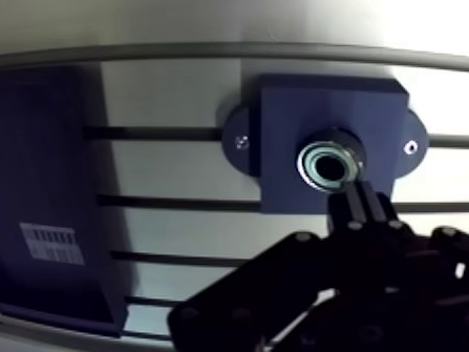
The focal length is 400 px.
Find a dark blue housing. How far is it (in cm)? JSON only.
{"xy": [294, 115], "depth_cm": 20.0}
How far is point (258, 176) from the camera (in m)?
0.232
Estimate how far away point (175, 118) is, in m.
0.225
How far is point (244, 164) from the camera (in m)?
0.229
